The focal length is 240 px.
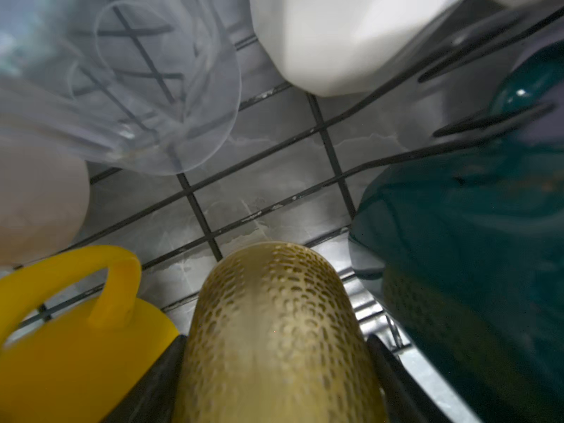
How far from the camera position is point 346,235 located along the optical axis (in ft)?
0.479

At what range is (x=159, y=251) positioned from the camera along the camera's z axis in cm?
14.7

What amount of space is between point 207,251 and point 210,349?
84 millimetres

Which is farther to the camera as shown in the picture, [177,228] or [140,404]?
[177,228]

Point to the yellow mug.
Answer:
(65,359)

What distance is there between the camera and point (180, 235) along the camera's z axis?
14.5 cm

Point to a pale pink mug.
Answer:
(9, 204)

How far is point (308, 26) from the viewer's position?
7.4 centimetres

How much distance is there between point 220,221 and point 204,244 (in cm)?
1.7

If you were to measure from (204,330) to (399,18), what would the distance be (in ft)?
0.333

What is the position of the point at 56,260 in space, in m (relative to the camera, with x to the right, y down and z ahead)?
(-0.066, 0.013, 0.069)

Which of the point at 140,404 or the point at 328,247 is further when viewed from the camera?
the point at 328,247

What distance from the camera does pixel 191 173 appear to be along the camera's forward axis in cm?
13.9

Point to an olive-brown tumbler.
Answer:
(276, 330)

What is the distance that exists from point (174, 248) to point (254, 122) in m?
0.086

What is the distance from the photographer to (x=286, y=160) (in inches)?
5.38

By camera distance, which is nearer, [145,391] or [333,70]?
[145,391]

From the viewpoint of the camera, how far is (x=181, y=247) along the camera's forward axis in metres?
0.146

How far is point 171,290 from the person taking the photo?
150 millimetres

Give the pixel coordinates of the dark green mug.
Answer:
(504, 256)

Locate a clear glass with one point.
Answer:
[160, 91]

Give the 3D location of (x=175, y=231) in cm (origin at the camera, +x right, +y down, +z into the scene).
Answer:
(-6.5, 1.2, 14.4)
